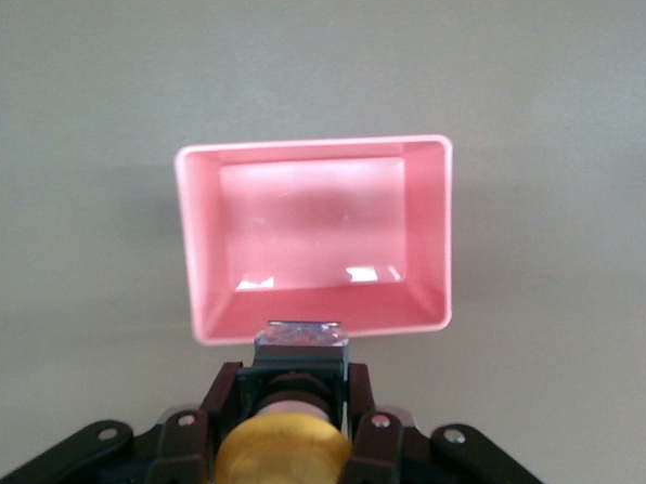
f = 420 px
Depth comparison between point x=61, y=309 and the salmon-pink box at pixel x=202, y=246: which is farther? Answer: Farther: point x=61, y=309
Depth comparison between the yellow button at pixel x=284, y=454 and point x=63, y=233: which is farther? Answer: Farther: point x=63, y=233
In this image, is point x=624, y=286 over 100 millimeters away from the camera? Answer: yep
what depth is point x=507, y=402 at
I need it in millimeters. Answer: Somewhere near 329 millimeters.
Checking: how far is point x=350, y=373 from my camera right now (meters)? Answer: Point x=350, y=373 sits about 0.148 meters away.
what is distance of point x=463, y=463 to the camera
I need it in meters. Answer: It's about 0.098 meters away.
